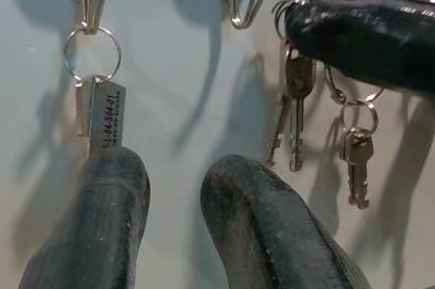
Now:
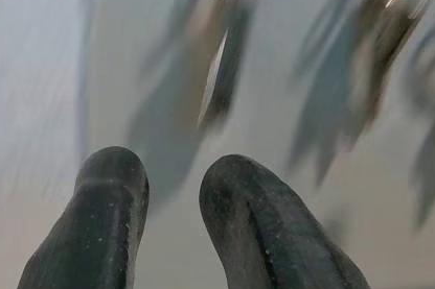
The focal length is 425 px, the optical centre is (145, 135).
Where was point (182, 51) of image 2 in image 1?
[56, 147]
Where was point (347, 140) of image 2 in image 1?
hidden
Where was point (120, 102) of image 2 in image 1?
[1, 207]
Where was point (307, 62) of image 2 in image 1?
[186, 134]
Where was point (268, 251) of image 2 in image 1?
on the gripper
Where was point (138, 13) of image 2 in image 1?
[3, 117]
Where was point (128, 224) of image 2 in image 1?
on the gripper
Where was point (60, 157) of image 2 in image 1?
out of view
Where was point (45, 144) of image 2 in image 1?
out of view
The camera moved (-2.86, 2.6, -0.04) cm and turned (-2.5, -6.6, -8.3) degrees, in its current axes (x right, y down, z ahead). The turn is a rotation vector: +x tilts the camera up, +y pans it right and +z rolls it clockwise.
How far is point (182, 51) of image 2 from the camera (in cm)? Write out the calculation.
Same point in image 1: (56, 147)
Lens distortion: small
Corrected for the turn = (56, 147) rotated by (2.5, 6.6, 8.3) degrees = (106, 119)
Parallax in x = 106 - 182 = -76 px
Pixels from centre = 106 - 145 = -39 px
Depth = (focal length * move right - pixels from centre * move ahead) / parallax = (425 * (-2.86) - (-39) * (-0.04)) / (-76) = (-1215.5 - 1.56) / (-76) = -1217.06 / (-76) = 16.0 cm
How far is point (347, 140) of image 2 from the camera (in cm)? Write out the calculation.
Same point in image 1: hidden, so can't triangulate
Depth by eye: about 18.7 cm
